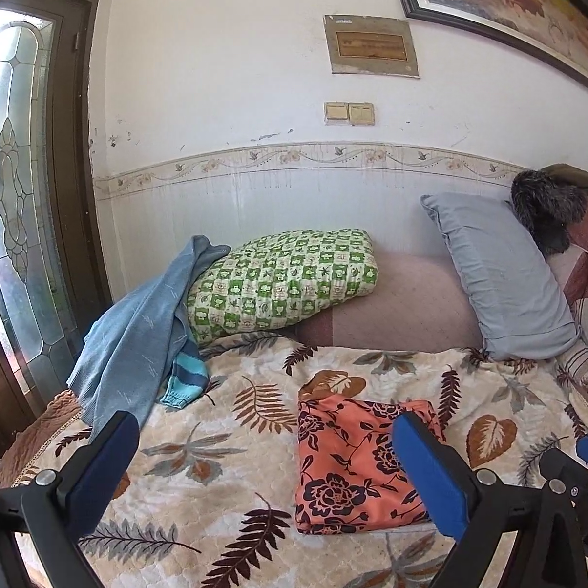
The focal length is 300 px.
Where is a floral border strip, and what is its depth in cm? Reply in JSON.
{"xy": [295, 155], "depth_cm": 92.1}
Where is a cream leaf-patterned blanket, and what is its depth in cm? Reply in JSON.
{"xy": [197, 541], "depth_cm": 31.6}
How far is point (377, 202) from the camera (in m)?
0.923
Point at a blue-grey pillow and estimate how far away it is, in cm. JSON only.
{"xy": [517, 301], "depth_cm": 57.6}
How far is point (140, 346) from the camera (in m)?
0.662
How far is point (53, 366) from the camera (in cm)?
93.1
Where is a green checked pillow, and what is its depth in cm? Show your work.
Location: (276, 281)
Edge pixels: (187, 304), (372, 255)
Size in pixels = sqrt((372 - 187)^2 + (304 - 255)^2) = 191 px
True size ≈ 49.1 cm
Distance from the camera = focal length * true size / size in pixels = 300 * 49.1 / 191 = 77.1 cm
